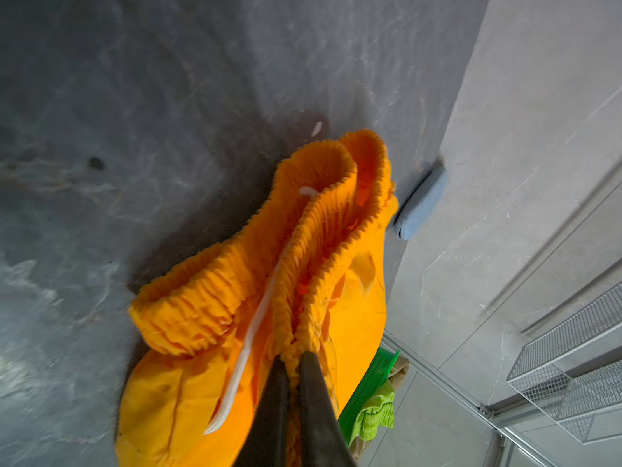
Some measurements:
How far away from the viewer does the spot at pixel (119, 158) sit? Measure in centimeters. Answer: 8.5 centimeters
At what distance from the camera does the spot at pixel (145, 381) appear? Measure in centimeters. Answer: 11.4 centimeters
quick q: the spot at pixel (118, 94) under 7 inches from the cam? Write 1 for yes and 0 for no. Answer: 1
